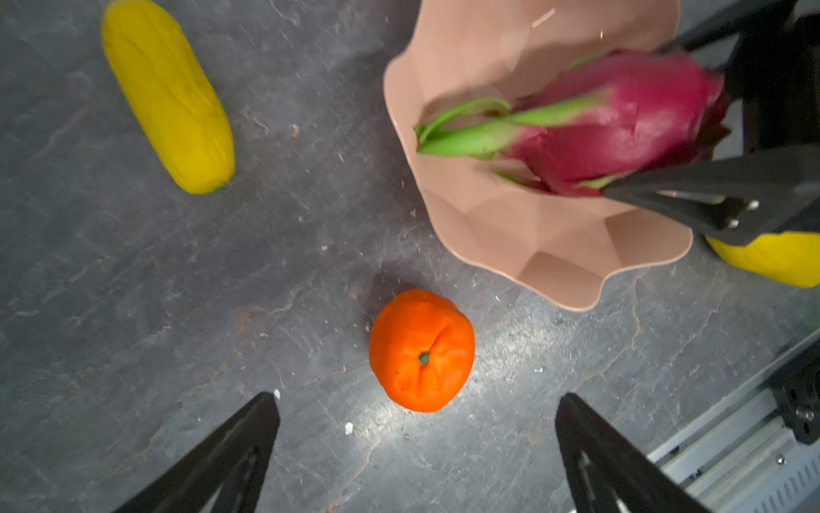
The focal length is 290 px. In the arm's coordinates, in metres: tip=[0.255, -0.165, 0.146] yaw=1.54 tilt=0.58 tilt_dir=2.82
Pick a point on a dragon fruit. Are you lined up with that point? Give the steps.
Dragon fruit: at (630, 113)
Going straight down, the gripper lands at: (387, 351)
Offset right in the image ≈ 0.127 m
Offset up in the image ≈ 0.124 m
Image right, in the arm's axes = (cos(yaw), sin(yaw)) = (cos(1.54), sin(1.54)) = (0.031, 1.000)
Image up, in the arm's axes = (-sin(yaw), cos(yaw)) = (-1.000, 0.031)
Move = offset right * image right + offset up * image up = 0.127 * (0.031, 1.000) + 0.124 * (-1.000, 0.031) = (-0.120, 0.131) m
Target = tip + move = (0.255, -0.165) + (-0.120, 0.131) = (0.135, -0.034) m
Length of the move = sqrt((-0.120)^2 + 0.131^2) = 0.178 m
Lined up (within 0.02 m)? 0.178 >= 0.02, so no
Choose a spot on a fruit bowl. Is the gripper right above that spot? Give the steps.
Fruit bowl: at (485, 47)
Going straight down, the gripper lands at: (387, 351)
Offset right in the image ≈ 0.083 m
Offset up in the image ≈ 0.217 m
Image right, in the arm's axes = (cos(yaw), sin(yaw)) = (cos(1.54), sin(1.54)) = (0.031, 1.000)
Image up, in the arm's axes = (-sin(yaw), cos(yaw)) = (-1.000, 0.031)
Move = offset right * image right + offset up * image up = 0.083 * (0.031, 1.000) + 0.217 * (-1.000, 0.031) = (-0.214, 0.090) m
Target = tip + move = (0.255, -0.165) + (-0.214, 0.090) = (0.041, -0.075) m
Length of the move = sqrt((-0.214)^2 + 0.090^2) = 0.232 m
Lined up (within 0.02 m)? 0.232 >= 0.02, so no
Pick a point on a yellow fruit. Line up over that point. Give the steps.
Yellow fruit: at (172, 98)
Going straight down, the gripper lands at: (387, 351)
Offset right in the image ≈ -0.128 m
Offset up in the image ≈ 0.141 m
Image right, in the arm's axes = (cos(yaw), sin(yaw)) = (cos(1.54), sin(1.54)) = (0.031, 1.000)
Image up, in the arm's axes = (-sin(yaw), cos(yaw)) = (-1.000, 0.031)
Move = offset right * image right + offset up * image up = -0.128 * (0.031, 1.000) + 0.141 * (-1.000, 0.031) = (-0.145, -0.124) m
Target = tip + move = (0.255, -0.165) + (-0.145, -0.124) = (0.110, -0.289) m
Length of the move = sqrt((-0.145)^2 + (-0.124)^2) = 0.191 m
Lined up before moving (within 0.02 m)? 0.191 >= 0.02, so no
